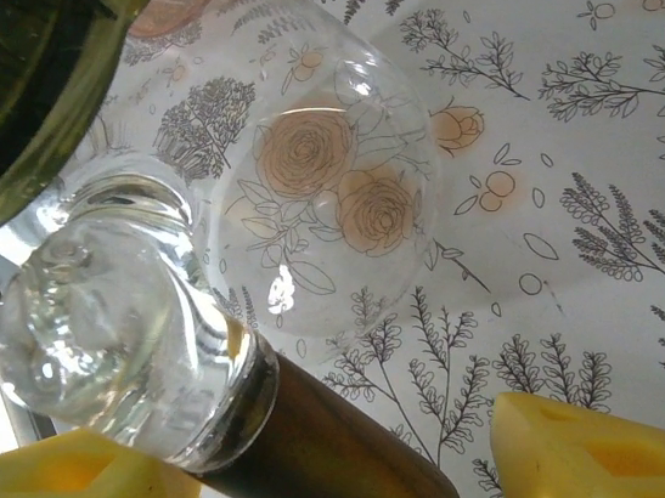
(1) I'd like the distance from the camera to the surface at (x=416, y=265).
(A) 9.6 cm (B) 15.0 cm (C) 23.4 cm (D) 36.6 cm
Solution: B
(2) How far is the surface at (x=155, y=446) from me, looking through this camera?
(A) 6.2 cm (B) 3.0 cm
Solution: A
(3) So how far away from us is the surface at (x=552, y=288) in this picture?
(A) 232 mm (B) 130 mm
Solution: B
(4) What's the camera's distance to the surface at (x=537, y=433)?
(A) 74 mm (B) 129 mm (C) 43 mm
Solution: A
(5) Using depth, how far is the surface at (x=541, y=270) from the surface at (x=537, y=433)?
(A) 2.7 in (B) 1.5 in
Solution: A
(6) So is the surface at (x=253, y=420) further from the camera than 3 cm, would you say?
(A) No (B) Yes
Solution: B
